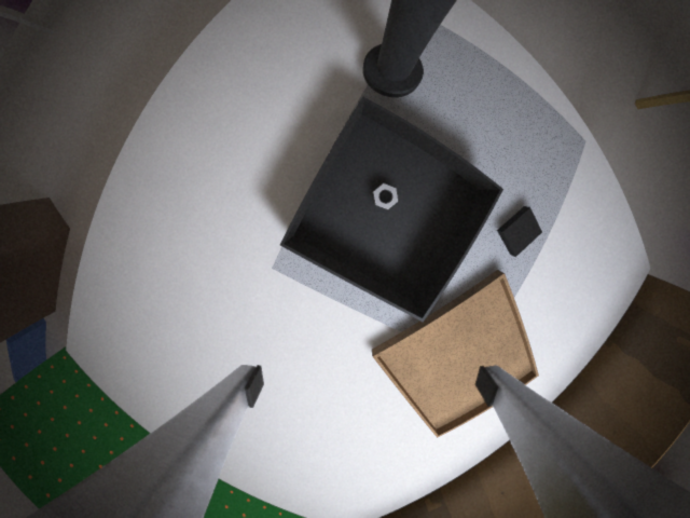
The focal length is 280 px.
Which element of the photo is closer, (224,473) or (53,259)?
(224,473)

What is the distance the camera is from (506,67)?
33.8cm

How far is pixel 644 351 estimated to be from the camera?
0.367 m

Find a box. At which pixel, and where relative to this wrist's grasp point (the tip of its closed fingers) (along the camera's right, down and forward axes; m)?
(520, 231), offset (0.272, -0.091, 0.287)

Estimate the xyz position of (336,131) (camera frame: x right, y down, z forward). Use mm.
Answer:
(-12, -187, 377)

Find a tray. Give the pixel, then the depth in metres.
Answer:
(458, 354), 0.458 metres

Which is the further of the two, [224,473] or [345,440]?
[224,473]

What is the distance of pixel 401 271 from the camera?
42.1 cm

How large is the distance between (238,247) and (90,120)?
5.164 feet

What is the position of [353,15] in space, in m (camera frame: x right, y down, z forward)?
(0.013, -0.391, 0.326)

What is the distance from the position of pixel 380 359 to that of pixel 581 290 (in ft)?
1.478

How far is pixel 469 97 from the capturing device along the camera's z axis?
1.170 feet

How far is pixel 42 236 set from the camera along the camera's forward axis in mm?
877

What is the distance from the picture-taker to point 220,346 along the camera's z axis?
18.30 inches

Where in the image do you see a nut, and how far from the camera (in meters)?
(392,199), 0.379 meters

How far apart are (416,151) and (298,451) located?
0.660m

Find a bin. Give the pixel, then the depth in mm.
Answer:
(399, 235), 408 mm

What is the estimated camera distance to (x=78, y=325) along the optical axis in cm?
47.3

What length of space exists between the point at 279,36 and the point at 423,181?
13.07 inches

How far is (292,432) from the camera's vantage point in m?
0.515

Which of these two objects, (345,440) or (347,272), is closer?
(347,272)
